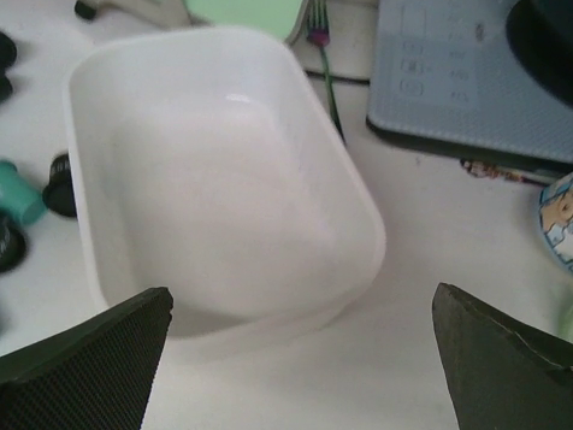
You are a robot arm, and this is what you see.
What depth would a depth sensor at the camera report for point (41, 211)? Use metres. Digits only.
0.327
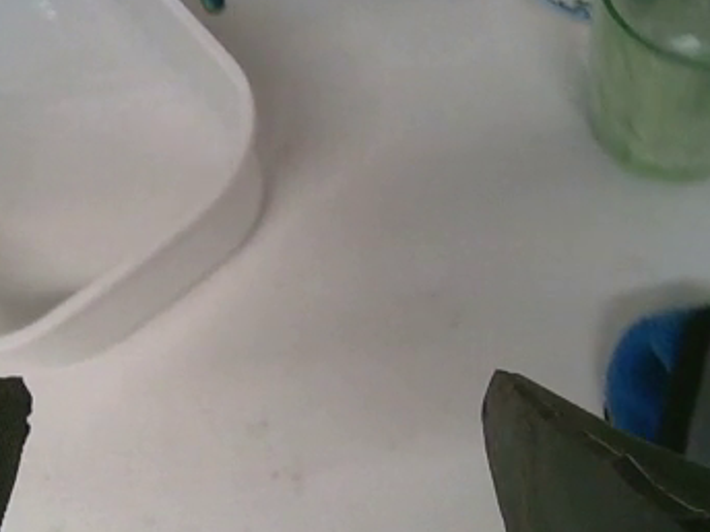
What depth would a depth sensor at the camera report for point (566, 295)? Use metres. Digits only.
0.325
